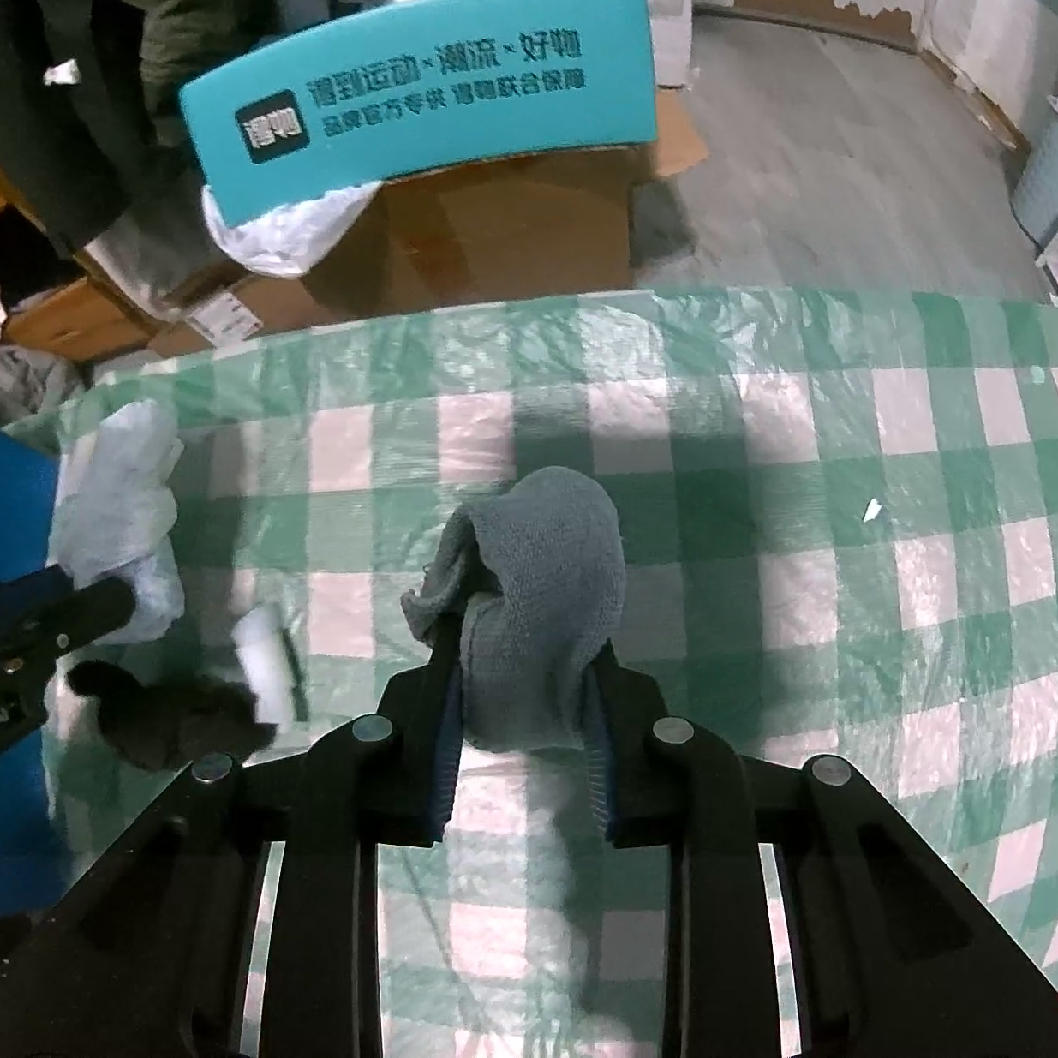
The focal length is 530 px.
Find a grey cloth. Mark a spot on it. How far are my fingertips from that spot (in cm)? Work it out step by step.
Where the fingertips would meet: at (526, 644), depth ≈ 12.9 cm
Grey cloth: at (532, 560), depth ≈ 10.2 cm
Forward = object depth − fingertip depth = 10.2 − 12.9 = -2.7 cm
Right of the fingertips ≈ 0.1 cm
Down from the fingertips ≈ -2.4 cm
Distance = √(forward² + right² + down²) = √((-2.7)² + 0.1² + (-2.4)²) = 3.6 cm
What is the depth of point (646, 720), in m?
0.08
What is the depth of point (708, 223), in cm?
65.6
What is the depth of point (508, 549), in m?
0.10
